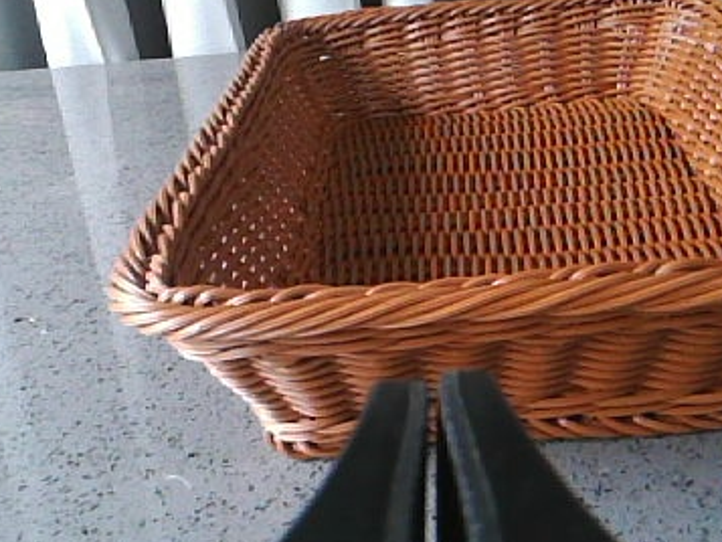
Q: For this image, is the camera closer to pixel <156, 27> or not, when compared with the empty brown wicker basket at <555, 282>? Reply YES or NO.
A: NO
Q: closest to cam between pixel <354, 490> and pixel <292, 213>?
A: pixel <354, 490>
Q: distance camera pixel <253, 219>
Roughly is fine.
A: ~39 cm
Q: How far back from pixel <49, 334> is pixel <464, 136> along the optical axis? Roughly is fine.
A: ~11 cm
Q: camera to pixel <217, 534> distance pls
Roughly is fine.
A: ~29 cm
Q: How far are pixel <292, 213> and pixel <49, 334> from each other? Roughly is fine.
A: ~11 cm
